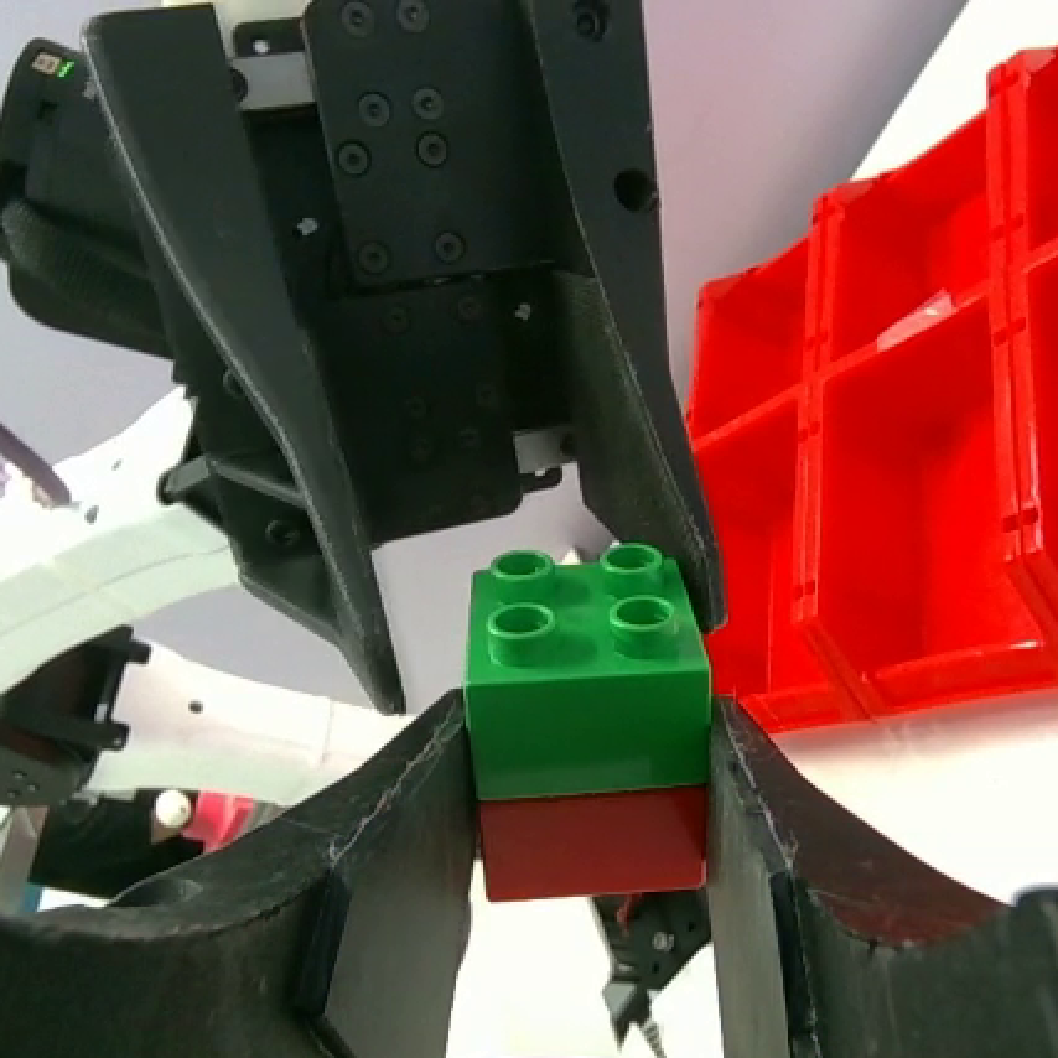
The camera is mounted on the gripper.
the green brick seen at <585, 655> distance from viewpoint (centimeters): 12.8
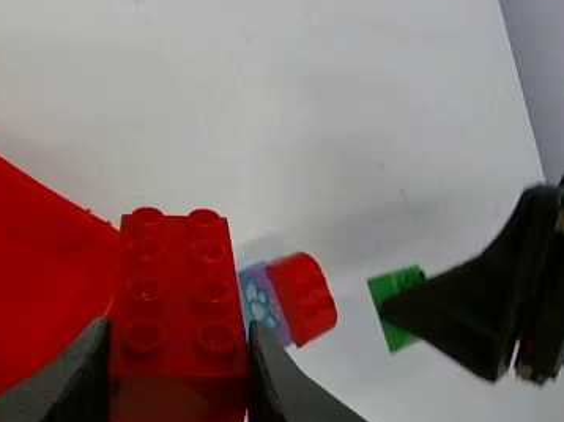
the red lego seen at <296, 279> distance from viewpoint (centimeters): 42.5
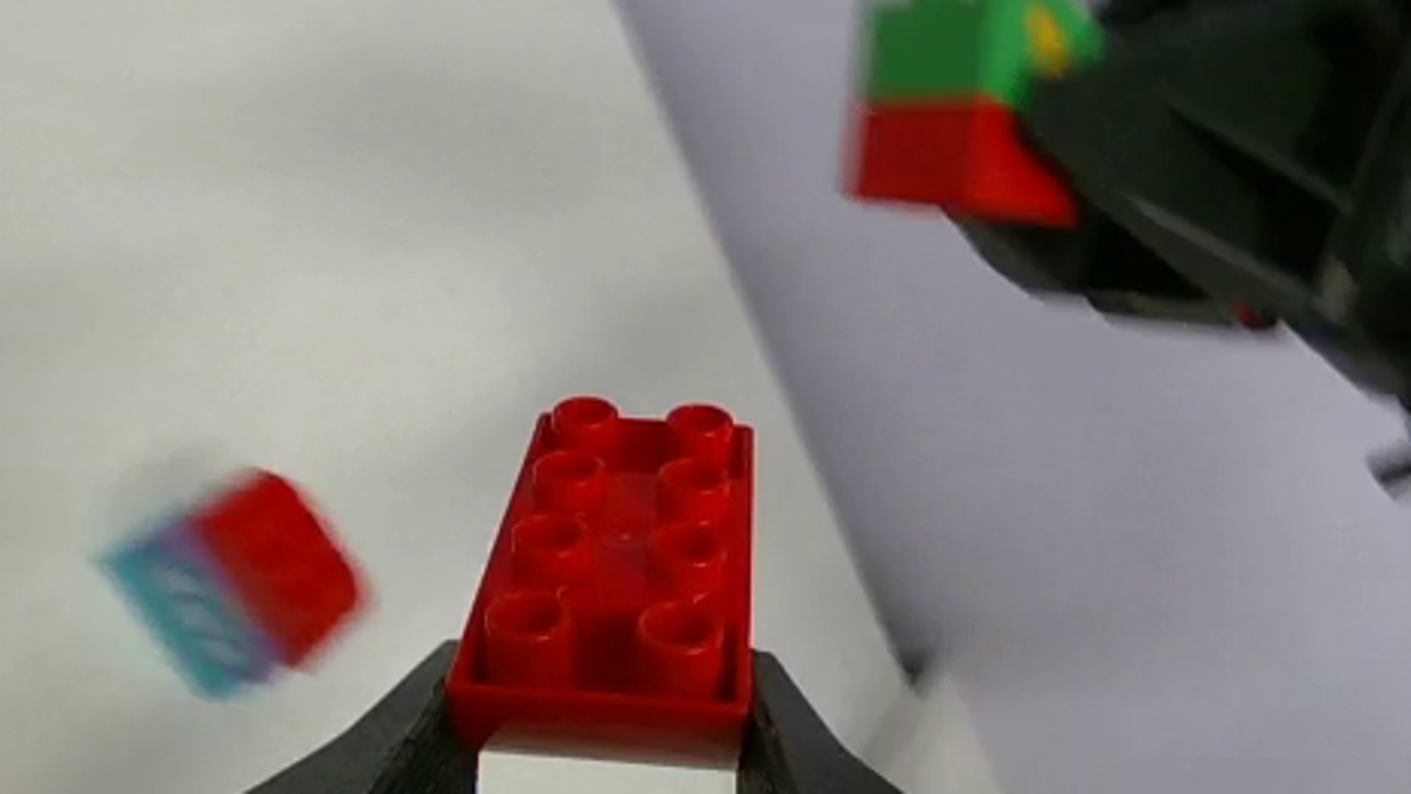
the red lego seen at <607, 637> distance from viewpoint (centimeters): 13.1
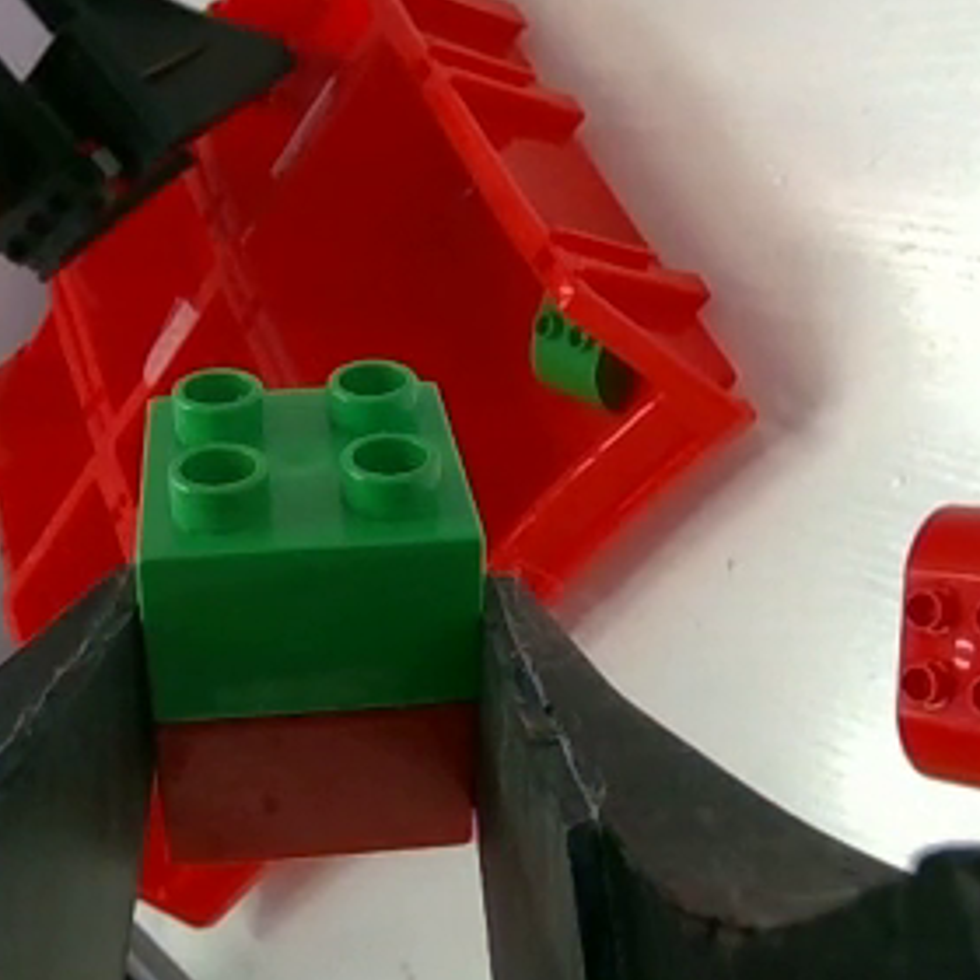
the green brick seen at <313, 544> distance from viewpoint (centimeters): 12.4
